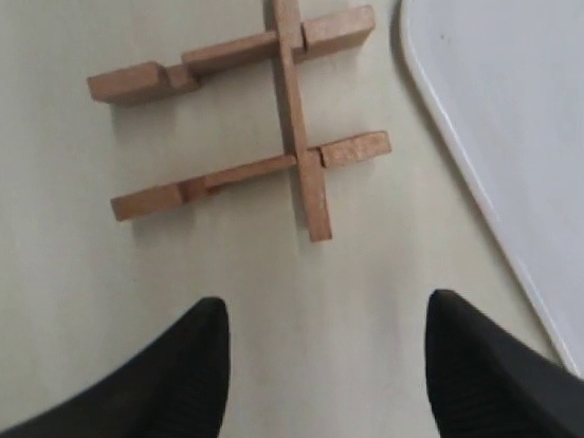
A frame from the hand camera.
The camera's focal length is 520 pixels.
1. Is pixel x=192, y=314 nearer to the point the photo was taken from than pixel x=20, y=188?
yes
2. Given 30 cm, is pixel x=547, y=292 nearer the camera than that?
yes
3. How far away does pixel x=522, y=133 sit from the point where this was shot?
roughly 16.2 cm
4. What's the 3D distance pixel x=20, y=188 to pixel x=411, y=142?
roughly 12.0 cm
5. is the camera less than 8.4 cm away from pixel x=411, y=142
no
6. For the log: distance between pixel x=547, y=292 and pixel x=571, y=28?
roughly 8.3 cm
